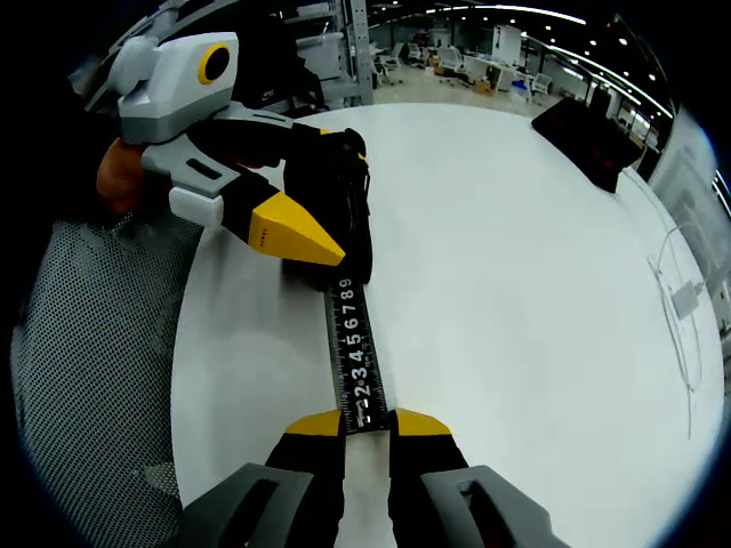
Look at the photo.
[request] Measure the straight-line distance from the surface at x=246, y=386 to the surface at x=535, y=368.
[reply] My estimate is 188 mm.
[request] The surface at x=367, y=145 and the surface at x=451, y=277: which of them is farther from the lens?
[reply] The surface at x=367, y=145 is the more distant one.
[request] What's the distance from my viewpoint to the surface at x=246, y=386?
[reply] 134 mm from the camera.
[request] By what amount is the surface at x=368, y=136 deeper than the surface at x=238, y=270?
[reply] My estimate is 114 mm.
